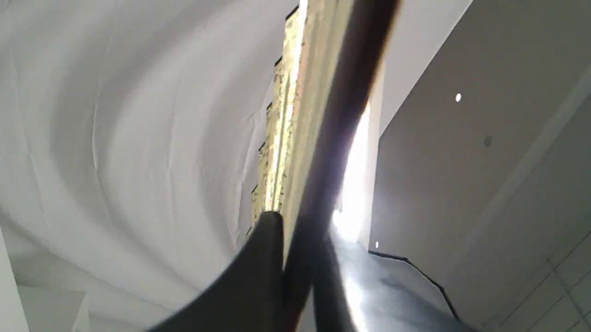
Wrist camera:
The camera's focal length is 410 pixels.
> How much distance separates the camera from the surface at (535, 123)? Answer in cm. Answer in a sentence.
From the lens, the surface at (535, 123) is about 311 centimeters away.
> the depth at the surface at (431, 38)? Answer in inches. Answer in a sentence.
Along the camera's viewing axis, the surface at (431, 38) is 52 inches out.
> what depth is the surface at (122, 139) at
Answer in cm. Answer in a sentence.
The estimated depth of the surface at (122, 139) from the camera is 142 centimeters.
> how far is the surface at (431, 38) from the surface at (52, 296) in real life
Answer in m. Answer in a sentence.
A straight line from the surface at (52, 296) to the surface at (431, 38) would be 1.76 meters long.
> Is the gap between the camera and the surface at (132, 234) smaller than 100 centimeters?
No.
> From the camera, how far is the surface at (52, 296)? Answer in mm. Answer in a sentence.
In this image, the depth of the surface at (52, 296) is roughly 1714 millimeters.
